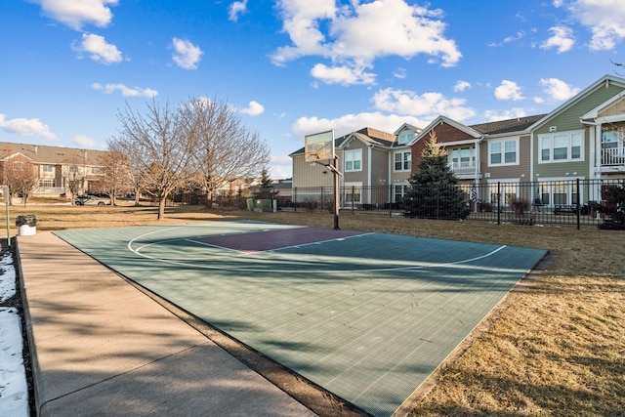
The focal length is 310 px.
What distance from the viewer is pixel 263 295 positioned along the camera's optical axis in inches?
186

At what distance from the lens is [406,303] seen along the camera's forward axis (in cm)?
436

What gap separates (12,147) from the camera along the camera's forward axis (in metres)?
56.6

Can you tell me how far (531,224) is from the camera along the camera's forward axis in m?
13.9

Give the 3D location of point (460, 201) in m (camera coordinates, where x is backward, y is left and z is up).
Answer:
(-16.84, -7.92, 0.37)

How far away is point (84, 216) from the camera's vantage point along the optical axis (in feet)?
69.7

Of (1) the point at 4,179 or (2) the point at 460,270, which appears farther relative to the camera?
(1) the point at 4,179

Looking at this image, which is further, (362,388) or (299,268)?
(299,268)

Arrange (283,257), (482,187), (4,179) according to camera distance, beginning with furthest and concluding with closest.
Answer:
(4,179) → (482,187) → (283,257)

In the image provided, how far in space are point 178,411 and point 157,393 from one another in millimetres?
329

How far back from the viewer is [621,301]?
4340 millimetres

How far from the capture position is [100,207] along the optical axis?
33094 mm

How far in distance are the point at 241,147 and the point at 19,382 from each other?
25.1 meters

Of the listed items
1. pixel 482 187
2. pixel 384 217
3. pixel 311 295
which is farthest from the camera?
pixel 482 187

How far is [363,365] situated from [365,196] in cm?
2690

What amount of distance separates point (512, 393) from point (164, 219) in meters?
20.1

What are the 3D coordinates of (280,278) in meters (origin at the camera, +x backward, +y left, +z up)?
(-5.68, 0.57, -1.27)

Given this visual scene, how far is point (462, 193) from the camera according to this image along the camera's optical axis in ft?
55.4

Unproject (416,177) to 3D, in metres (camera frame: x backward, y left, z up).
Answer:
(-18.41, -6.08, 1.83)

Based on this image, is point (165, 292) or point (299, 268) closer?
point (165, 292)

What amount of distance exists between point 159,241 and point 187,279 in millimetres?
5348

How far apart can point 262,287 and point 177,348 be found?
7.00ft

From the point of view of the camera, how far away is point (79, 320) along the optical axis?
3.78m
